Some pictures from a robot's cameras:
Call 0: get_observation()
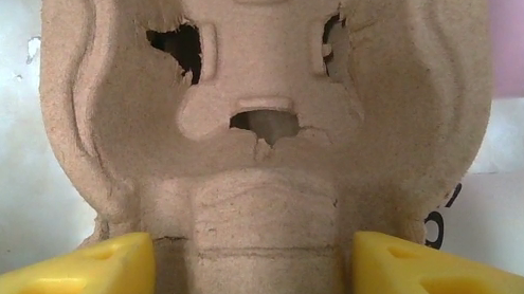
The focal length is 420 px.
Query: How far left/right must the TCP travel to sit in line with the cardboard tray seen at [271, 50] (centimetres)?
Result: 0.6 cm right.
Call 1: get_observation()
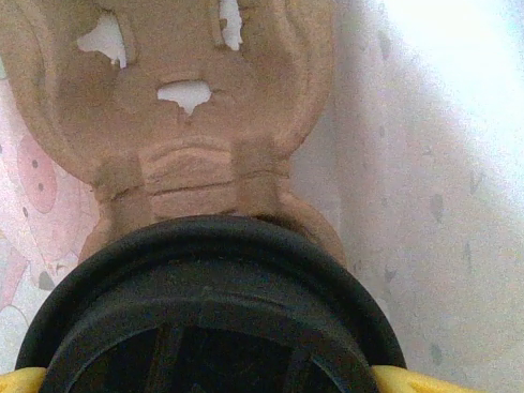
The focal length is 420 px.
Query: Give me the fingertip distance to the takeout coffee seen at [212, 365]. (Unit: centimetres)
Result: 1.3 cm.
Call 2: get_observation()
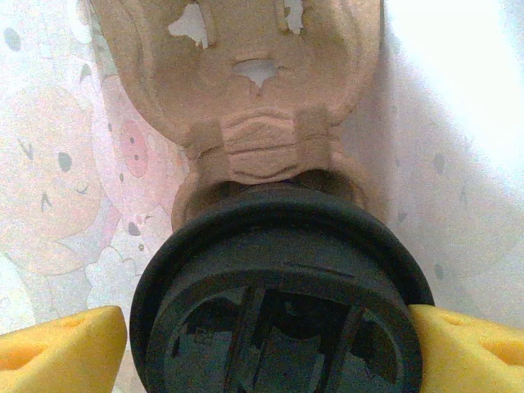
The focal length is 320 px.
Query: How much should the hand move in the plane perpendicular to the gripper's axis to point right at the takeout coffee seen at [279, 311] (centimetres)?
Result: 0.3 cm right and 1.6 cm up.
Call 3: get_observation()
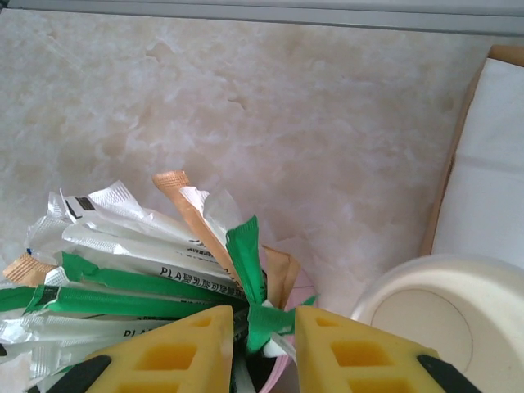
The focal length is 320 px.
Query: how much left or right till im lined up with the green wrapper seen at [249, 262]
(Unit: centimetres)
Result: 0.5 cm left.
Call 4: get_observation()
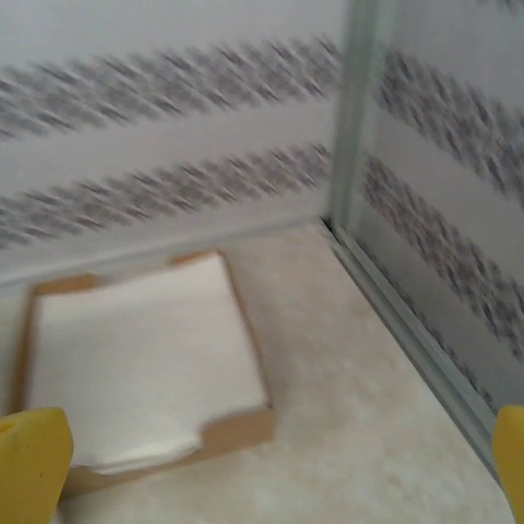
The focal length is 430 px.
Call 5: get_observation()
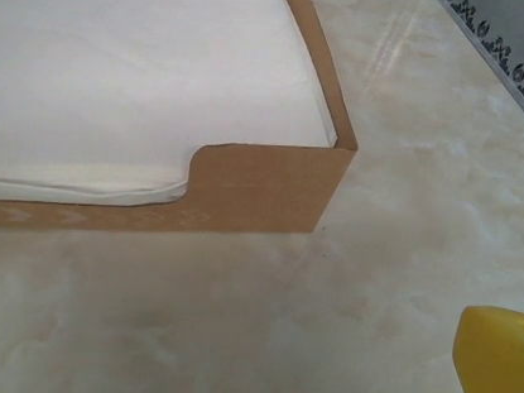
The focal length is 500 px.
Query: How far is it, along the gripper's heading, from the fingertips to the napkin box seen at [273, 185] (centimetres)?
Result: 10.2 cm.
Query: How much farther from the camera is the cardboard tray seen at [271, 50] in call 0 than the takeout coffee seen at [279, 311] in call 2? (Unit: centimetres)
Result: 5.8 cm.
